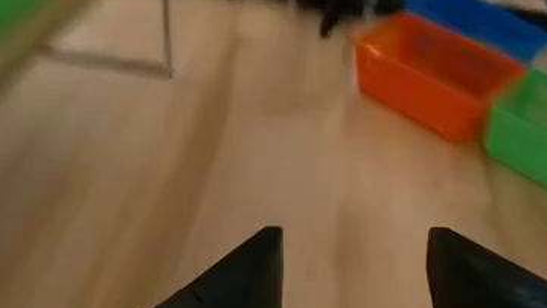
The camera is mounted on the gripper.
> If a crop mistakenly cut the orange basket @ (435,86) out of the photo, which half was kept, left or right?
left
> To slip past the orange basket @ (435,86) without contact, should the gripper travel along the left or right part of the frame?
left
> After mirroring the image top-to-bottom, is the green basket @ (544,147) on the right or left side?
right
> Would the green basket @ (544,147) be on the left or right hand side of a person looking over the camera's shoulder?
right
